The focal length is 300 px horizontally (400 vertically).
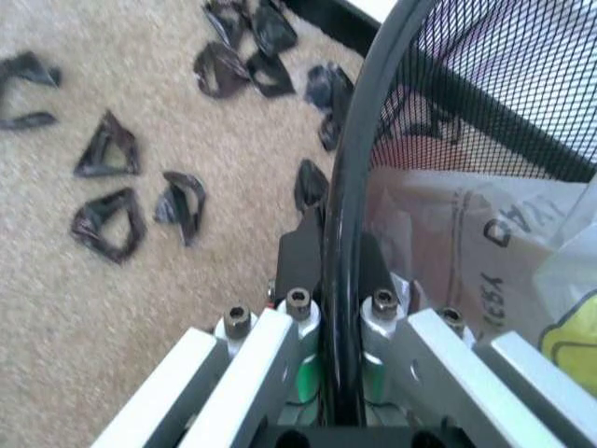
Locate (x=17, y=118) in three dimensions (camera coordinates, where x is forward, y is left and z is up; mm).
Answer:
(303, 282, 82)

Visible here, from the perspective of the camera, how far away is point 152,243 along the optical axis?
0.319m

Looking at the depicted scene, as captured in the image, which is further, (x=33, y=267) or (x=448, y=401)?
(x=33, y=267)

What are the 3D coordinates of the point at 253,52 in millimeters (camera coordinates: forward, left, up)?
(410, 59, 177)

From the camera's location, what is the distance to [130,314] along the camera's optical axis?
0.298m

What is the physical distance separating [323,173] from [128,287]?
0.821ft

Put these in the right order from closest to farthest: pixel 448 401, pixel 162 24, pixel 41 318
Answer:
pixel 448 401 → pixel 41 318 → pixel 162 24

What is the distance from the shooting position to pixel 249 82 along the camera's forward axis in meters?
0.401

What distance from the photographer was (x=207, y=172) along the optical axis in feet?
1.176

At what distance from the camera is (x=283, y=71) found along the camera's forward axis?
421 millimetres

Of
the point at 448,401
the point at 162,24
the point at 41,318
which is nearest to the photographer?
the point at 448,401

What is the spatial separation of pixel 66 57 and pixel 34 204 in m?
0.132

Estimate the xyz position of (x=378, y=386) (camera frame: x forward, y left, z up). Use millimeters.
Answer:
(91, -24, -36)

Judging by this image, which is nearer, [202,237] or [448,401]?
[448,401]

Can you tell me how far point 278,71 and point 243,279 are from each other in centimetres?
22.2

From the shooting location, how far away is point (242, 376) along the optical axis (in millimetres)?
67

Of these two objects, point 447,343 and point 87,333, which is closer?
point 447,343

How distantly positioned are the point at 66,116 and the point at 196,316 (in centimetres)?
21.1

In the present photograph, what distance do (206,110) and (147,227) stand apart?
130 mm

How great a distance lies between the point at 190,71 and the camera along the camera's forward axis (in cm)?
37.8

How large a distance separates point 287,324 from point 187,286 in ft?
0.880

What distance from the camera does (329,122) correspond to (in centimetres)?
42.7

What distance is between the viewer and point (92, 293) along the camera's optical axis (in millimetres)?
291
